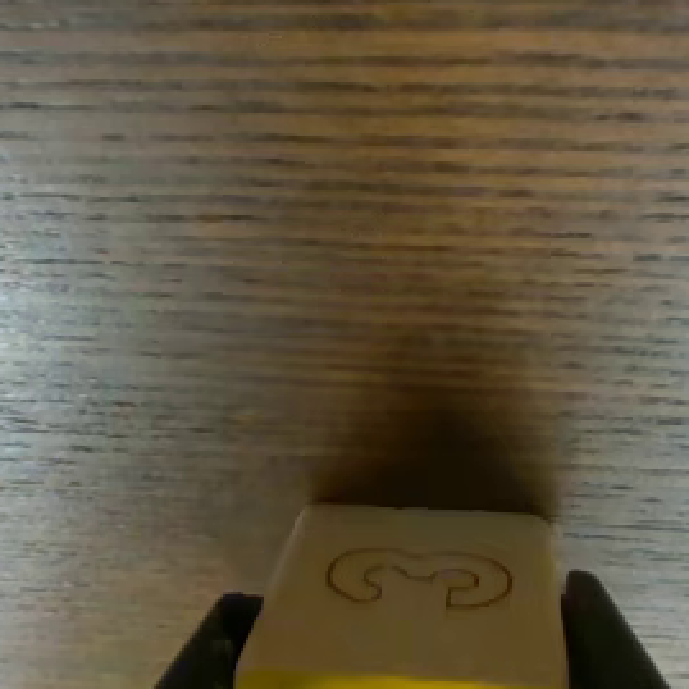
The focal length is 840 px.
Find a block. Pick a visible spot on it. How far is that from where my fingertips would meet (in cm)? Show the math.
Where the fingertips would meet: pixel (379, 638), depth ≈ 9.5 cm
Block: pixel (400, 677), depth ≈ 7.4 cm
Forward = object depth - fingertip depth = 7.4 - 9.5 = -2.1 cm
Right of the fingertips ≈ 0.2 cm
Down from the fingertips ≈ -0.4 cm
Straight-line distance = √(forward² + right² + down²) = √((-2.1)² + 0.2² + (-0.4)²) = 2.1 cm
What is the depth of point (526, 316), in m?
0.081
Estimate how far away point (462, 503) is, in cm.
9.8
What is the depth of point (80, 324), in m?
0.087
